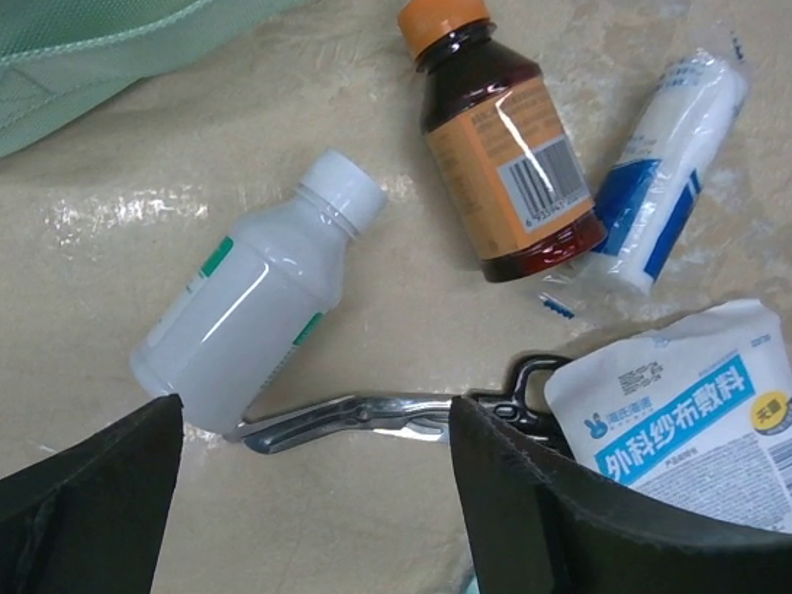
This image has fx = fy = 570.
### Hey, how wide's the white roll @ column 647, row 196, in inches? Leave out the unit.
1.1

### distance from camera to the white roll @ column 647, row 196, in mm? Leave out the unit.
197

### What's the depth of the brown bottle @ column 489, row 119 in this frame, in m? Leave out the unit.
0.178

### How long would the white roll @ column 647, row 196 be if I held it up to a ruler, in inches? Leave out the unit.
3.4

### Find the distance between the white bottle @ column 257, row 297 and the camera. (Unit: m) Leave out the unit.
0.180

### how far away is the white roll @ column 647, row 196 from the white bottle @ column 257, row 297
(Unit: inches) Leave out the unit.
5.5

